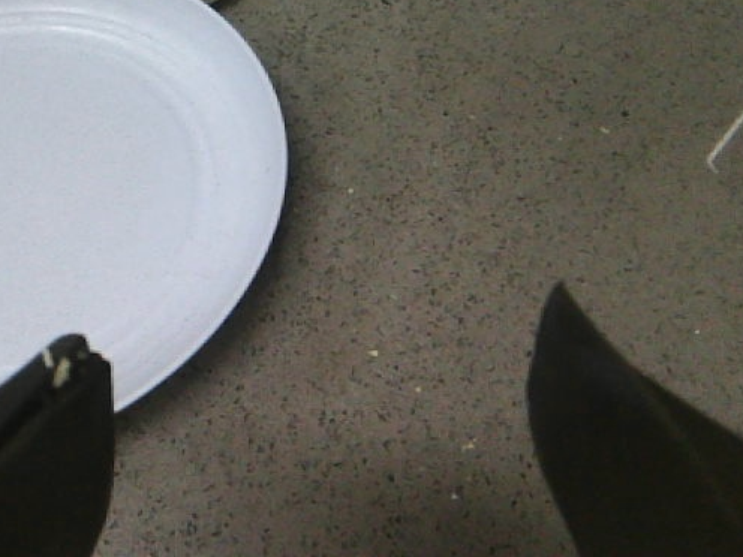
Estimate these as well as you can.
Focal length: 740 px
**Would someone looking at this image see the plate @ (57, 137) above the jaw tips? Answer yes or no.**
Yes.

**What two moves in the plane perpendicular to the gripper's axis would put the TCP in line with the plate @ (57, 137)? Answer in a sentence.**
Move the gripper 10.9 centimeters to the left and 2.3 centimeters down.

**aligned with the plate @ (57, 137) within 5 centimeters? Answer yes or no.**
No.

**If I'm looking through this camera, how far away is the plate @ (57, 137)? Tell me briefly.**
About 31.8 centimeters.

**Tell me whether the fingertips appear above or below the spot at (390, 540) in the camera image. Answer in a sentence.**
The fingertips appear above the spot at (390, 540) in the camera image.

